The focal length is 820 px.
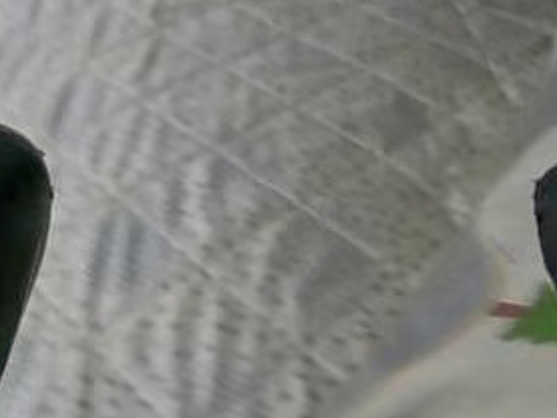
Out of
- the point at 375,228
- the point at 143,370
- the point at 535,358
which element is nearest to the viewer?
the point at 535,358

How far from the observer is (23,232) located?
9.3 centimetres

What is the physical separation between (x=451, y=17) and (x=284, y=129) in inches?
10.18

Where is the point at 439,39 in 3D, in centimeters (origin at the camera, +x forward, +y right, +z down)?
(80.9, 15.8, -16.8)

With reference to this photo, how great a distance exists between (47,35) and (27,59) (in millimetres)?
47

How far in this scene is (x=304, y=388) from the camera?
1.690 ft

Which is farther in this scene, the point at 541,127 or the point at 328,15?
the point at 328,15

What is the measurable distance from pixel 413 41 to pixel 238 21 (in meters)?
0.177

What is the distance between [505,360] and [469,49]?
1.566 feet

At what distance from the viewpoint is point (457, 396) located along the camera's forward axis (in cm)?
38.2

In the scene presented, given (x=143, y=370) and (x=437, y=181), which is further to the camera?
(x=437, y=181)

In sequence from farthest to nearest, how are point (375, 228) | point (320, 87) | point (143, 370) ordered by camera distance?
1. point (320, 87)
2. point (375, 228)
3. point (143, 370)

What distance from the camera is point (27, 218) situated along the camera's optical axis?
94 millimetres

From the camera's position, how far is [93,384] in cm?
51.0

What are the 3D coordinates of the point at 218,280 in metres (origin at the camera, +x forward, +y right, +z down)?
(0.575, -0.043, 0.049)

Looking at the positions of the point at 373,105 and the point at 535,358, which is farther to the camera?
the point at 373,105

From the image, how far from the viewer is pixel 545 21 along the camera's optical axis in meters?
0.838

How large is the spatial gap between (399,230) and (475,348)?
229 millimetres

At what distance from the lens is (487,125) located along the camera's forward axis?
0.713 metres

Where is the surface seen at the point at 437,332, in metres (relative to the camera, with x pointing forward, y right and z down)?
(0.414, 0.077, 0.060)

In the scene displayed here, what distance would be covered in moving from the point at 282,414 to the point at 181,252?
14.7 centimetres

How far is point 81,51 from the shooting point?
2.562ft

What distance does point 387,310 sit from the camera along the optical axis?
1.848ft
